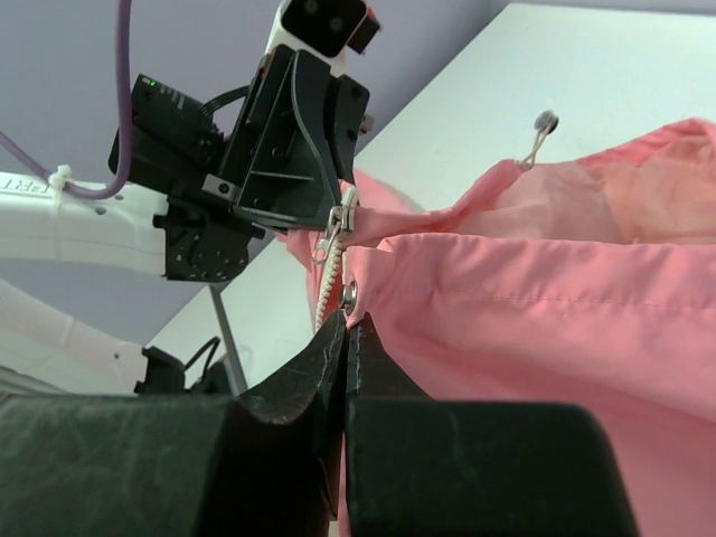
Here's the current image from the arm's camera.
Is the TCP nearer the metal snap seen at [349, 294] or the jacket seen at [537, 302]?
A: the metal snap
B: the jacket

A

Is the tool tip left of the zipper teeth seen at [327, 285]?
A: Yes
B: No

B

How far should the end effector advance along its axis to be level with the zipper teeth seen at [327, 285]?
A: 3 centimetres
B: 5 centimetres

A

